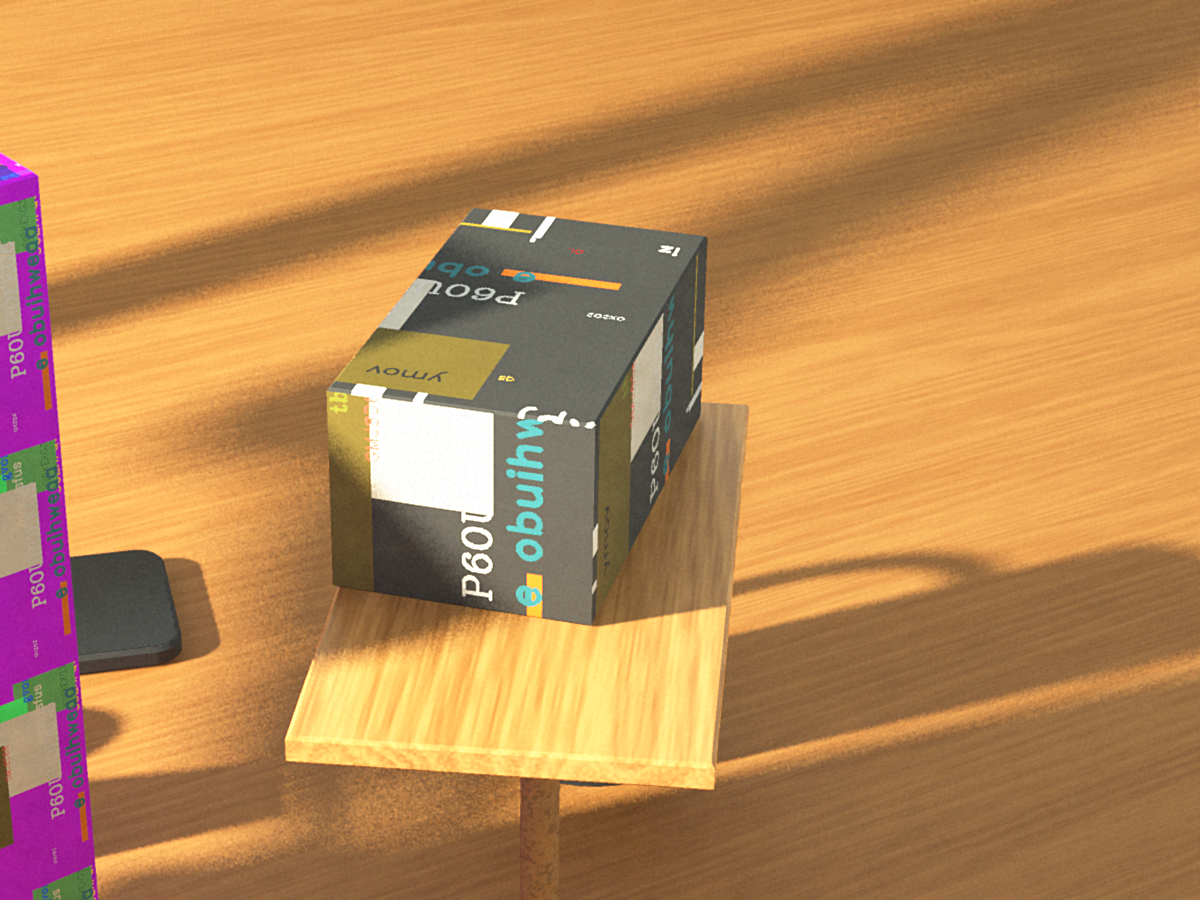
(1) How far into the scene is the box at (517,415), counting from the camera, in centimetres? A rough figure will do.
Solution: 70 centimeters.
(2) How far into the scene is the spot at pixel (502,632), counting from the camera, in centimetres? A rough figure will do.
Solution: 72 centimeters.
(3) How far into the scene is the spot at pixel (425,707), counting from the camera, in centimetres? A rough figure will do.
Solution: 69 centimeters.
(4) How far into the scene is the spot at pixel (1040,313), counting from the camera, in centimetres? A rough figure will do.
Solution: 128 centimeters.
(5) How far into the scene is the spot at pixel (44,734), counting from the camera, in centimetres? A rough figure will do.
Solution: 77 centimeters.
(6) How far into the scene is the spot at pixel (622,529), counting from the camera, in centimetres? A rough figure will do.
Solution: 75 centimeters.
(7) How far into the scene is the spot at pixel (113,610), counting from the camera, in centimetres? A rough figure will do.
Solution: 102 centimeters.
